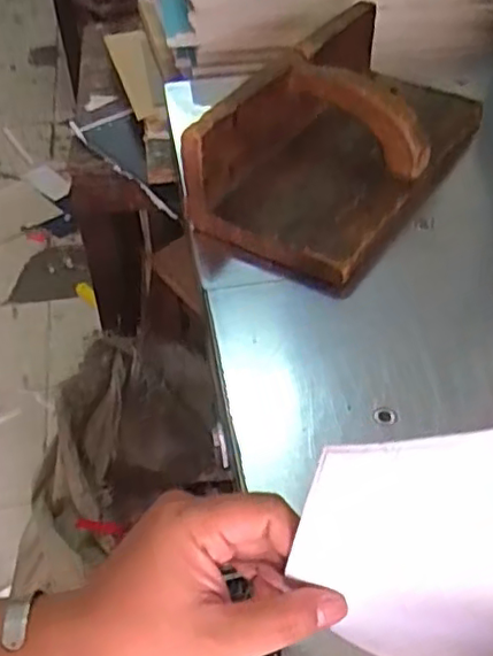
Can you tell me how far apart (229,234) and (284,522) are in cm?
35.5

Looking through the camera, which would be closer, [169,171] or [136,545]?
[136,545]

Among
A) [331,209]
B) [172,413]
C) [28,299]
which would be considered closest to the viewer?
[331,209]

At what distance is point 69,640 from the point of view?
32.1 cm

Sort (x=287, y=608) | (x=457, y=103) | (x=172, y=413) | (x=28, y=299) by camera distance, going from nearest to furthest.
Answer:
1. (x=287, y=608)
2. (x=457, y=103)
3. (x=172, y=413)
4. (x=28, y=299)

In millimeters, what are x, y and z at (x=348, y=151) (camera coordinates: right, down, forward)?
(96, -166, 666)

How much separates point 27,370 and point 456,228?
50.51 inches

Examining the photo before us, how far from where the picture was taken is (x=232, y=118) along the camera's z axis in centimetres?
59.9

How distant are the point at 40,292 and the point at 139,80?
905 millimetres

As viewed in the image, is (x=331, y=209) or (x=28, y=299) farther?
(x=28, y=299)

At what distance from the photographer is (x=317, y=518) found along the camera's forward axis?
0.305m

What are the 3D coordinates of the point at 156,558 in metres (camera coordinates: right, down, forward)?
(-0.042, 0.107, 0.319)

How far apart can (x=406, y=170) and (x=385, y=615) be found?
428 millimetres

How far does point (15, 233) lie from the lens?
1.890 m

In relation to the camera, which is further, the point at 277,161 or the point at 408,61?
the point at 408,61

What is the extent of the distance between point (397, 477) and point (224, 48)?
736 mm

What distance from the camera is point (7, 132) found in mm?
2090

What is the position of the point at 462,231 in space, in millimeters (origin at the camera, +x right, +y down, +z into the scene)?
(190, -84, 617)

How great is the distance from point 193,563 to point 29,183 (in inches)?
71.66

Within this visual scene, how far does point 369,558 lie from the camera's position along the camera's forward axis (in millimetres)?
303

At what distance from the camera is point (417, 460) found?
0.808 ft

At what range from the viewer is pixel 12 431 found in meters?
1.478

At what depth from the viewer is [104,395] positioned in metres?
1.014
